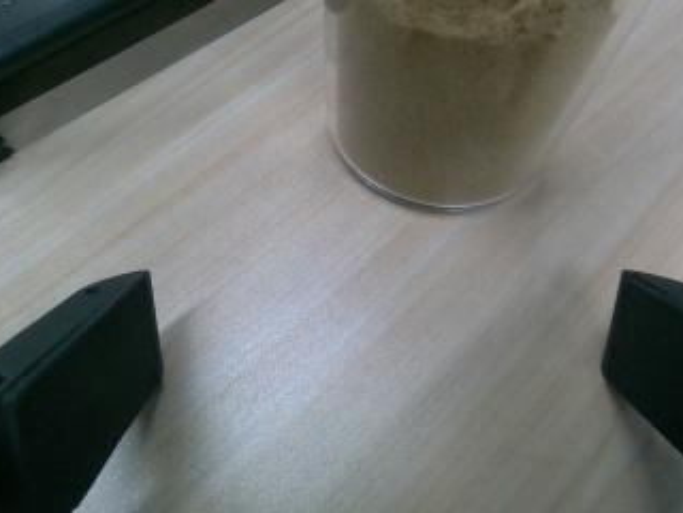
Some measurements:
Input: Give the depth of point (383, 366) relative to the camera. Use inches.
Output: Approximately 3.6 inches.
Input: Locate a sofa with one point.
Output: I can't spot any sofa.
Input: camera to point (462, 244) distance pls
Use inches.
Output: I'd say 4.2 inches.
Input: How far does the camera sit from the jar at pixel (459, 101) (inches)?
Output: Estimated at 3.1 inches.
